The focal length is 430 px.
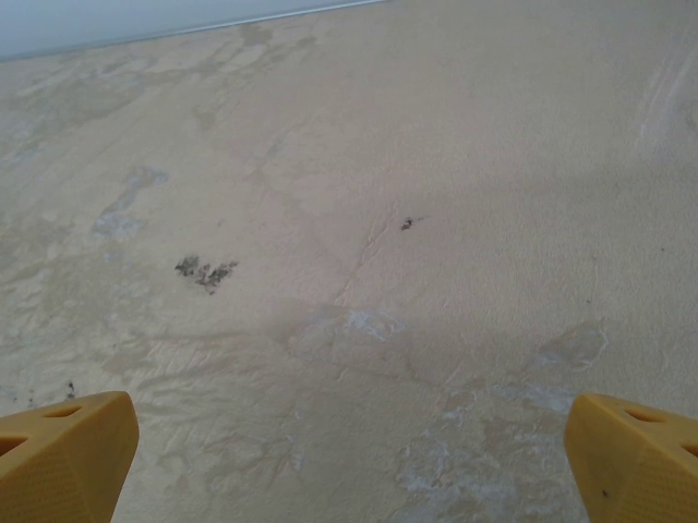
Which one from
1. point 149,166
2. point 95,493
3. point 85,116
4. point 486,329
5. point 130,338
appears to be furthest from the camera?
point 85,116

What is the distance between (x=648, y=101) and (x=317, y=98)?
7.67 inches

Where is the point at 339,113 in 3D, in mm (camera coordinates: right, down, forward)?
(-7, -93, 269)

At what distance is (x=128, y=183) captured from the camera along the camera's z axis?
25.9 centimetres

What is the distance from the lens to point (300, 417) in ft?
0.52

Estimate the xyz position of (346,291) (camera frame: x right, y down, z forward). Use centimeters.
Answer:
(-0.2, 1.4, 18.8)

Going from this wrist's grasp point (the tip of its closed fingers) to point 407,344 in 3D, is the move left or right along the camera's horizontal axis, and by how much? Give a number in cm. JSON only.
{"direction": "right", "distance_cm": 2.1}

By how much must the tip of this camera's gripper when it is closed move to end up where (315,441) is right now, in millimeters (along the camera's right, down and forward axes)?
(-13, 29, 57)

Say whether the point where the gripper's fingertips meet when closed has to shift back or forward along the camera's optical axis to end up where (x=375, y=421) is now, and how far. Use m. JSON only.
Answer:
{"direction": "forward", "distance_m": 0.059}

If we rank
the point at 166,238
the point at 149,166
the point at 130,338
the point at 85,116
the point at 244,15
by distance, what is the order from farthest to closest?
the point at 244,15
the point at 85,116
the point at 149,166
the point at 166,238
the point at 130,338

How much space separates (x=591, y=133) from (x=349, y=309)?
16.3cm

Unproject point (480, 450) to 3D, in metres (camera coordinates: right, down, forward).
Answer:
(0.043, 0.064, 0.141)

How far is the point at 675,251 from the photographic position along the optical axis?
176 mm

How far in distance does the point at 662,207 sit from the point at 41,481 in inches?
9.19

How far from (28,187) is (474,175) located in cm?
27.6

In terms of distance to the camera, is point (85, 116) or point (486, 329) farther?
point (85, 116)

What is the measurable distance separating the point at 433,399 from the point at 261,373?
0.222 feet

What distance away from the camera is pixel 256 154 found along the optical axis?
257 mm

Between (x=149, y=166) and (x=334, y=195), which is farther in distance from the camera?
(x=149, y=166)

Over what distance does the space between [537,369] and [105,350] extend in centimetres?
18.0

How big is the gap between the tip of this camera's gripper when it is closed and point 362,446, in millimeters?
62

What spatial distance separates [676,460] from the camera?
0.07 m

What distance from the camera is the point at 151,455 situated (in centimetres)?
15.6

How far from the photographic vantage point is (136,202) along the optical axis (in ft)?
0.81

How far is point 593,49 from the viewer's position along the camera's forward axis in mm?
272

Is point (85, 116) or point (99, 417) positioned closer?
point (99, 417)

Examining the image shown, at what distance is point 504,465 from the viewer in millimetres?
138
